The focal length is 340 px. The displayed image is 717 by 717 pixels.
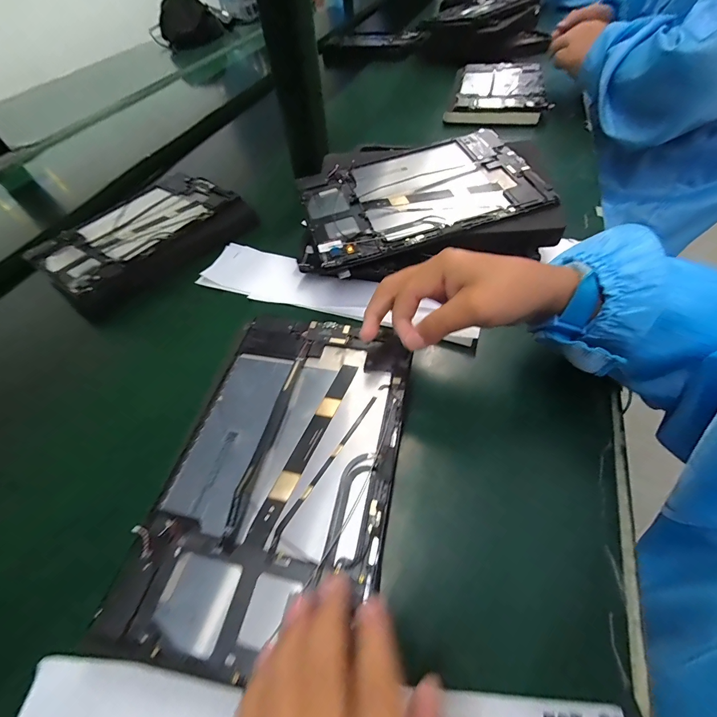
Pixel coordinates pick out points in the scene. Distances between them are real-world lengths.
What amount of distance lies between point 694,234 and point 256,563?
2.784 feet

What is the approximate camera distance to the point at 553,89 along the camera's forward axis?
0.666m

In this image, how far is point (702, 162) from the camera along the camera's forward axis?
0.533 metres

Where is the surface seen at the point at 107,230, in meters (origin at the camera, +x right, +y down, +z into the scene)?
(-0.333, -0.170, 0.458)

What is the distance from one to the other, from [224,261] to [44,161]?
202.0 centimetres

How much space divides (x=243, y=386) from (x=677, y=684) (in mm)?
318

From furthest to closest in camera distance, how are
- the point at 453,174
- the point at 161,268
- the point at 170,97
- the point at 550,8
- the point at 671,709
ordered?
1. the point at 170,97
2. the point at 550,8
3. the point at 161,268
4. the point at 453,174
5. the point at 671,709

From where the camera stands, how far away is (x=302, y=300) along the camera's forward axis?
364 millimetres

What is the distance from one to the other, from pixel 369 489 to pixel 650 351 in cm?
20.5

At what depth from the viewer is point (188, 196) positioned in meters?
0.488

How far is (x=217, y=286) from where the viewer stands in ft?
1.282

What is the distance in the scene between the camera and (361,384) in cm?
27.1

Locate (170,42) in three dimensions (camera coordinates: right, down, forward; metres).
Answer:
(-0.602, -1.010, 1.102)

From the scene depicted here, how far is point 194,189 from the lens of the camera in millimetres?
498

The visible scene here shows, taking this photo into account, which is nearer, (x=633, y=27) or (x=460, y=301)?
(x=460, y=301)

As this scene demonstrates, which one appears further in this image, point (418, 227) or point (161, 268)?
point (161, 268)

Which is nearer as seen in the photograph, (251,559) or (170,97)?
(251,559)

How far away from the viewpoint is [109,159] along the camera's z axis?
68.20 inches

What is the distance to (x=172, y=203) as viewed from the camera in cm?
48.2

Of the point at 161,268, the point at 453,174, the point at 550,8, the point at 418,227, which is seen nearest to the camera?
the point at 418,227

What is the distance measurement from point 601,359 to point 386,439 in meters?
0.146

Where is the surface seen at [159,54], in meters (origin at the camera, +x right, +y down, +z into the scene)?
(-0.634, -0.971, 1.101)

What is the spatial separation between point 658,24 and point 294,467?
28.70 inches
